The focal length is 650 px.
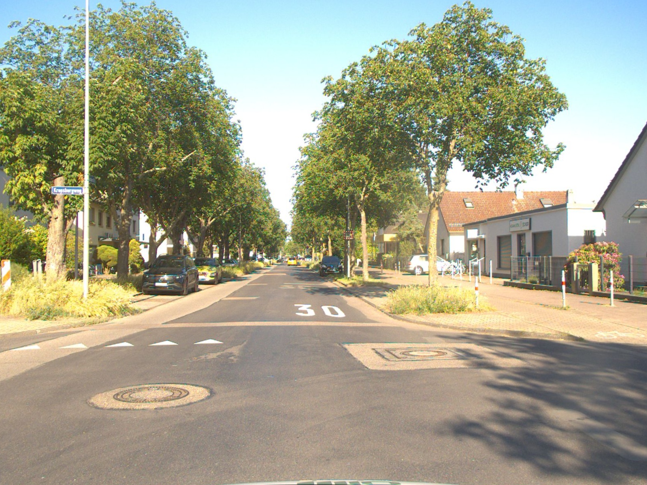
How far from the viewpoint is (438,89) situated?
54.1 feet

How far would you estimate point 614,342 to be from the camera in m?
11.8

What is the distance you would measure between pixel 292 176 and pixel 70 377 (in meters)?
37.7

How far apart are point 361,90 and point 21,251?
21.4m

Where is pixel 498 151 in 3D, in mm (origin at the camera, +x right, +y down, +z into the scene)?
(4808, -2392, 17990)

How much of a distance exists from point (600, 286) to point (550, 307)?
474cm

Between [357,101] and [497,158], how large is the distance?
4.24 metres

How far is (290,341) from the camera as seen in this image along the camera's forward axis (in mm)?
11566

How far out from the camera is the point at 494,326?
14.0 meters

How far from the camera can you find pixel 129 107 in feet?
69.2

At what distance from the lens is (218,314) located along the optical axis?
17.6m

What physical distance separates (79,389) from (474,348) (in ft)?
20.0

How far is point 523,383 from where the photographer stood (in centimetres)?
771

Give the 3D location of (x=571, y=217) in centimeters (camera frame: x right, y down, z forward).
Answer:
(1133, -110, 3000)

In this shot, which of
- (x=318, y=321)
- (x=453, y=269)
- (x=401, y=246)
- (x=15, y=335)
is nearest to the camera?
(x=15, y=335)

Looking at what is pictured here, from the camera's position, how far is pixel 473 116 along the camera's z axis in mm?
19635

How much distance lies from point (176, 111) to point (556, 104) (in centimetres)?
1865

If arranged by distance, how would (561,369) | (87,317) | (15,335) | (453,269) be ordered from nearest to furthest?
1. (561,369)
2. (15,335)
3. (87,317)
4. (453,269)

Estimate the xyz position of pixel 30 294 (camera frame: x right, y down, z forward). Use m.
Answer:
(-7.42, 1.25, 16.43)

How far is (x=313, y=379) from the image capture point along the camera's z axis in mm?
7857

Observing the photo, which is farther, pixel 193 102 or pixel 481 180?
pixel 193 102

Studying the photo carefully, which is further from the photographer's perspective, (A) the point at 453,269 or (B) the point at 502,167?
(A) the point at 453,269

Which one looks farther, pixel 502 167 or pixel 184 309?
pixel 184 309
